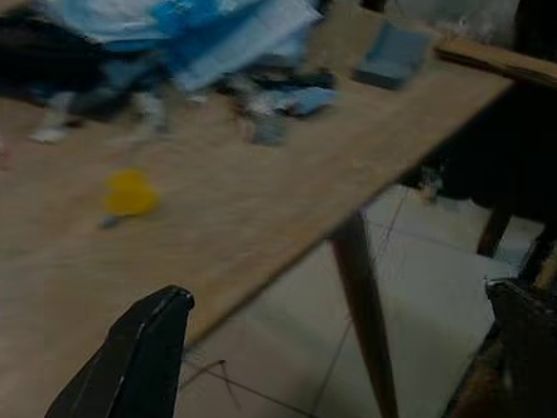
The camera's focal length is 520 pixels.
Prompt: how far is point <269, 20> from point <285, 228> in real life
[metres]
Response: around 0.209 m

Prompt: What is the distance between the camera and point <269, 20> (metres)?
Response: around 0.424 m

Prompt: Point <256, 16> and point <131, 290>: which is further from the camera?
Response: point <256, 16>

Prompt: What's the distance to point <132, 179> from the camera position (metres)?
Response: around 0.330 m

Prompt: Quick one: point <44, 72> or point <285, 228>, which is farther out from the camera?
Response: point <44, 72>

